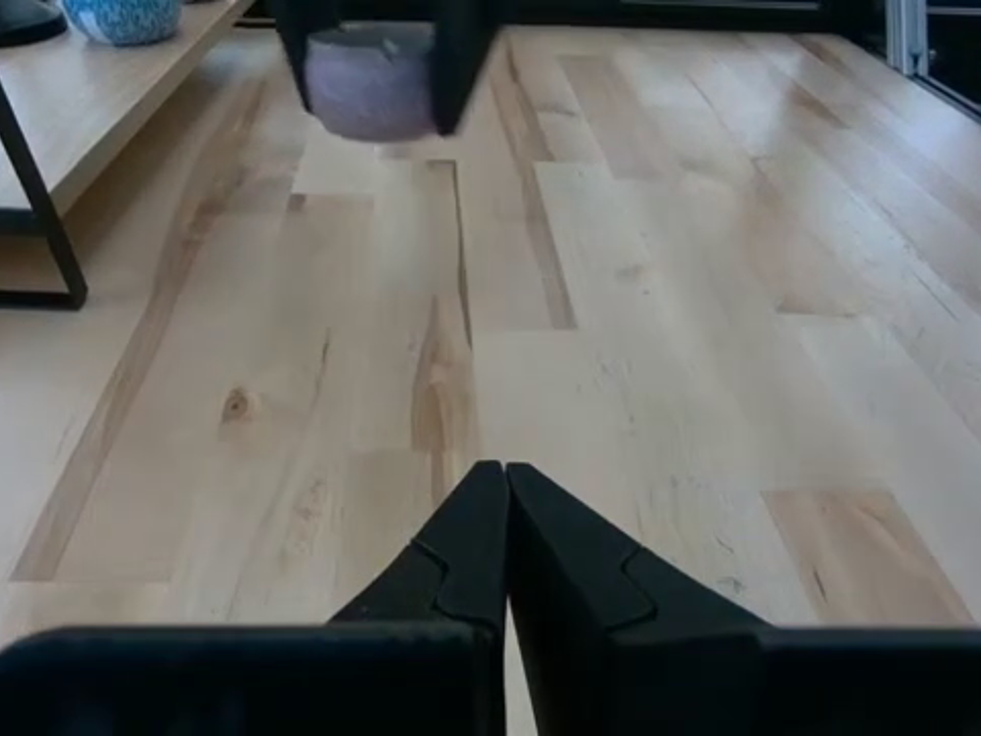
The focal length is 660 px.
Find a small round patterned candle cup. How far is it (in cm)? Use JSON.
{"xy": [368, 60], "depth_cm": 24.3}
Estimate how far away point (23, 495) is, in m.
0.198
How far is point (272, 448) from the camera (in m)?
0.216
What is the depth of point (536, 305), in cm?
27.9
